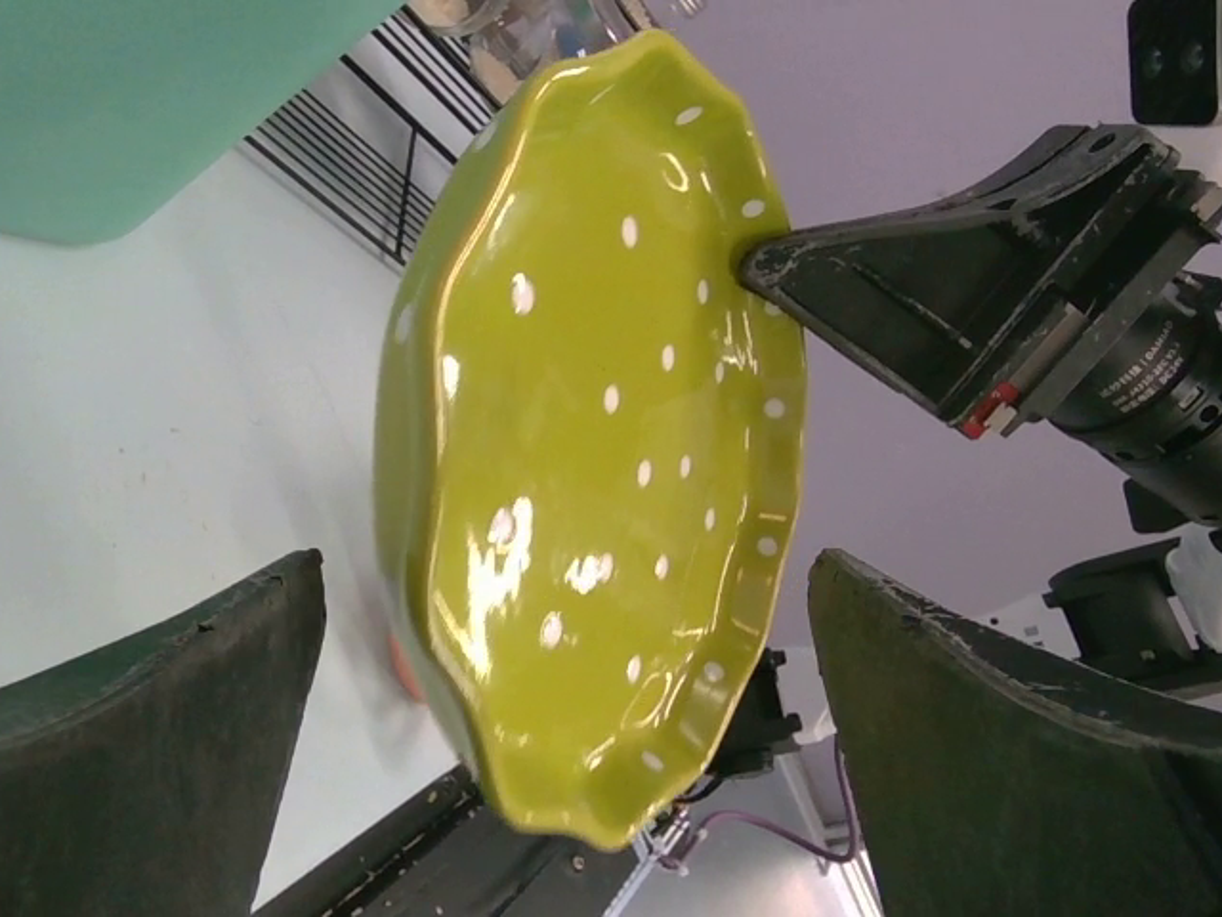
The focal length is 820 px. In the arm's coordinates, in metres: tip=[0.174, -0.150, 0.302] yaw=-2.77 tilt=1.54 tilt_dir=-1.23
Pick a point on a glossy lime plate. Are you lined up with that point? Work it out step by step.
Glossy lime plate: pixel (592, 405)
Where the gripper would land, going straight down: (453, 610)
Offset right in the image ≈ 0.022 m
Offset up in the image ≈ 0.058 m
Image right, in the arm's axes = (cos(yaw), sin(yaw)) = (cos(-2.77), sin(-2.77)) = (-0.932, -0.363)
Image up, in the arm's axes = (-sin(yaw), cos(yaw)) = (0.363, -0.932)
Move = offset right × image right + offset up × image up = 0.022 × (-0.932, -0.363) + 0.058 × (0.363, -0.932) = (0.001, -0.062) m
Target = tip + move = (0.174, -0.150) + (0.001, -0.062) = (0.175, -0.212) m
Distance to move = √(0.001² + (-0.062)²) = 0.062 m
Lined up (within 0.02 m)? 0.062 ≥ 0.02, so no
